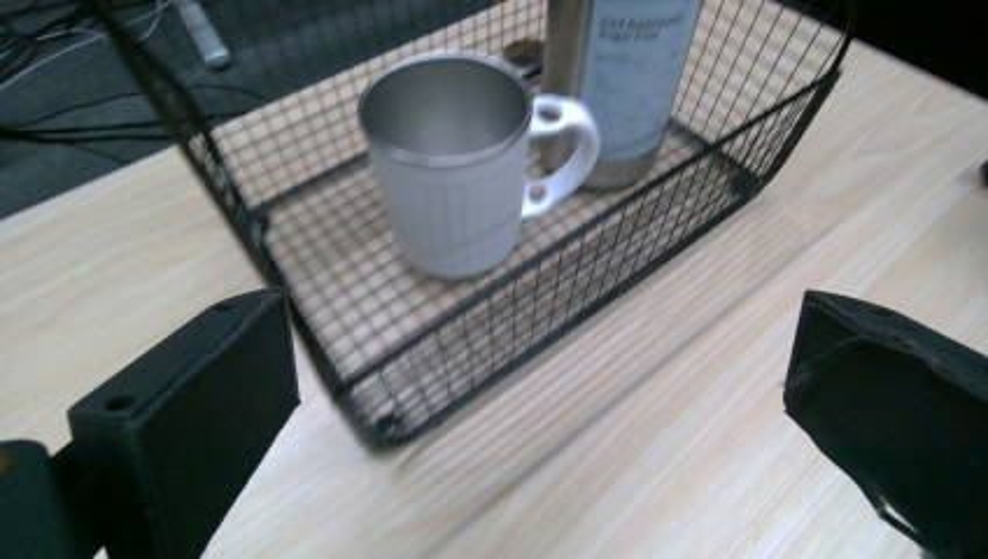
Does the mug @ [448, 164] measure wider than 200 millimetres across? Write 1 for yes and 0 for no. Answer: 0
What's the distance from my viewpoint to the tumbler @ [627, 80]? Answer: About 28.5 centimetres from the camera.
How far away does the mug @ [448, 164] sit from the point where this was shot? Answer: It's roughly 23.8 centimetres from the lens.
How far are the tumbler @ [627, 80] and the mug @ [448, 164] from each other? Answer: Estimated: 12.2 centimetres.
